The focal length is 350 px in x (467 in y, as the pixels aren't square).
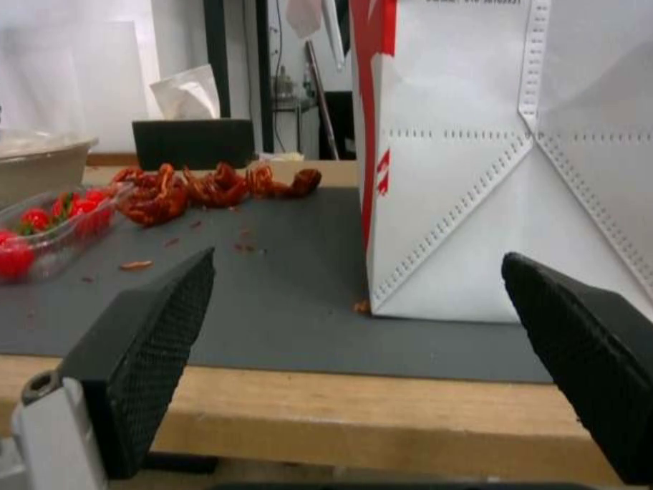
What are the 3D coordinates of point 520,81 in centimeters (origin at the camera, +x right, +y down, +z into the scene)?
(11.0, -7.0, 19.4)

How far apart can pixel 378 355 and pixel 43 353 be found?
0.693 feet

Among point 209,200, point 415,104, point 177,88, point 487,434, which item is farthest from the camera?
point 177,88

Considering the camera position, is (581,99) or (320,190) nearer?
(581,99)

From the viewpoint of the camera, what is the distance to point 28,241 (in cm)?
29.8

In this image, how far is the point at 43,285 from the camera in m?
0.301

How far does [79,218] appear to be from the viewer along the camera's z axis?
13.67 inches

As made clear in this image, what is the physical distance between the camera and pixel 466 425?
0.513 feet

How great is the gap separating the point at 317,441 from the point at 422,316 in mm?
101

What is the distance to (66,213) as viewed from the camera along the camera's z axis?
0.391 meters

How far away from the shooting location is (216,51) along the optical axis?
0.920 metres

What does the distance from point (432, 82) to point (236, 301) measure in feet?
0.572

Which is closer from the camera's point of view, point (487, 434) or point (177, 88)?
point (487, 434)

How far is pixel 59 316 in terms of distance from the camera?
26.0 cm

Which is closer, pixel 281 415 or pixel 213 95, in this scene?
pixel 281 415

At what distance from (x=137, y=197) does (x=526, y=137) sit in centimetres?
45.3

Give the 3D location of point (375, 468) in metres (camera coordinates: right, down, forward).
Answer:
(0.023, 0.077, 0.158)

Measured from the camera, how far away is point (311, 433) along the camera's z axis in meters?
0.160

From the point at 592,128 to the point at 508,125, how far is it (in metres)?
0.044

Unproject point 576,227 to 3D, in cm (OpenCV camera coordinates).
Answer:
(14.8, -0.8, 20.3)

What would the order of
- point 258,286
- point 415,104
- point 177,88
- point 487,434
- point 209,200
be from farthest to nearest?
point 177,88
point 209,200
point 258,286
point 415,104
point 487,434

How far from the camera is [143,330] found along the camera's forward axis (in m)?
0.082

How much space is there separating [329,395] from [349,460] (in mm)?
25
